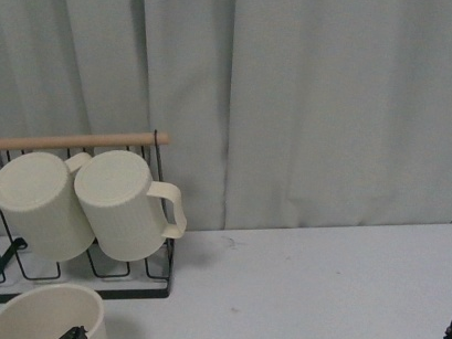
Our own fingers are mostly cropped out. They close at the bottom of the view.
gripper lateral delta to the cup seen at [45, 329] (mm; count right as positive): -166
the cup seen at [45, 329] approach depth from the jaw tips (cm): 23.5
